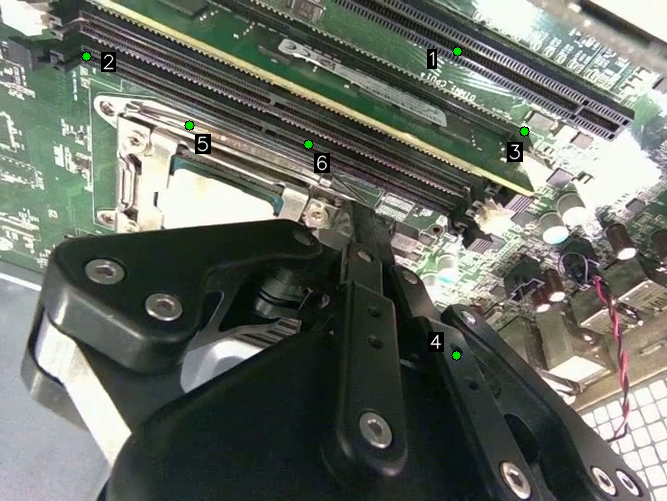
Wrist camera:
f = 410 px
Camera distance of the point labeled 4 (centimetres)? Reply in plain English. Looking through the camera, the point labeled 4 is about 8.9 centimetres away.
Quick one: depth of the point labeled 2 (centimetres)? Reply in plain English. The point labeled 2 is at a depth of 12.8 centimetres.
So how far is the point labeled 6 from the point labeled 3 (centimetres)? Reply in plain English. The Euclidean distance from the point labeled 6 to the point labeled 3 measures 7.0 centimetres.
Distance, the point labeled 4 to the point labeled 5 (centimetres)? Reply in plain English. The distance of the point labeled 4 from the point labeled 5 is about 11.4 centimetres.
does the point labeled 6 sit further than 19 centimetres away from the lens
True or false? false
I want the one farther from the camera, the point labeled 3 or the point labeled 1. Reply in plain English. Between the point labeled 3 and the point labeled 1, the object deeper in the scene is the point labeled 3.
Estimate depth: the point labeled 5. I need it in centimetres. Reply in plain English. The distance from the camera to the point labeled 5 is 14.2 centimetres.
